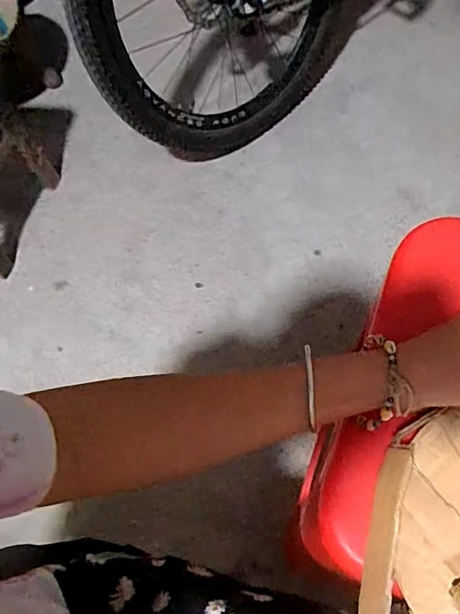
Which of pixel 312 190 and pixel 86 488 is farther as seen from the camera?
pixel 312 190

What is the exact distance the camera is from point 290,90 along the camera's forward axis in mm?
1049

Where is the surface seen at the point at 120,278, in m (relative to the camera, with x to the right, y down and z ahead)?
(-0.201, -0.043, 1.009)

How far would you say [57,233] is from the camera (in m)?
1.10

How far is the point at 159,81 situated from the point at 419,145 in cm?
51.7

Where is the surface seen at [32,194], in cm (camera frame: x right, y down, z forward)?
(-39.3, -21.6, 112.3)

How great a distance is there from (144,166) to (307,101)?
37.4 centimetres

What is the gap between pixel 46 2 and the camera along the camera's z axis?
139.1 cm

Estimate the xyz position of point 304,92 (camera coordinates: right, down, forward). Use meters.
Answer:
(0.169, -0.434, 1.082)

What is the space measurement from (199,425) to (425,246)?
0.741ft

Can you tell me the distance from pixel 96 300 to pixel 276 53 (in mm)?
663

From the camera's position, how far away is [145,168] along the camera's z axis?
1.12m

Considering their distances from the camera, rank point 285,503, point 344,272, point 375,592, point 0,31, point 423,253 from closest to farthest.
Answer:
1. point 375,592
2. point 423,253
3. point 285,503
4. point 344,272
5. point 0,31

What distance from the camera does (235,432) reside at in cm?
31.8

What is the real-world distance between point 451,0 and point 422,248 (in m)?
1.09

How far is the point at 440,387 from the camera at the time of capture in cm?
28.7

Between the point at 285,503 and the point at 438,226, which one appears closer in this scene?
the point at 438,226

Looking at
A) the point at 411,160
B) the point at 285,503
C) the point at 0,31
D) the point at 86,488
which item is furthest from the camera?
the point at 0,31

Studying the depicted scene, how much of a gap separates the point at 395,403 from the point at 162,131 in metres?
0.80

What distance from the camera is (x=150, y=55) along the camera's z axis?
2.904 ft

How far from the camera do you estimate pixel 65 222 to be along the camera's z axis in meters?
1.11

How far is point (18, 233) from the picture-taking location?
1.13 m

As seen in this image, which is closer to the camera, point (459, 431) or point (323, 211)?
point (459, 431)
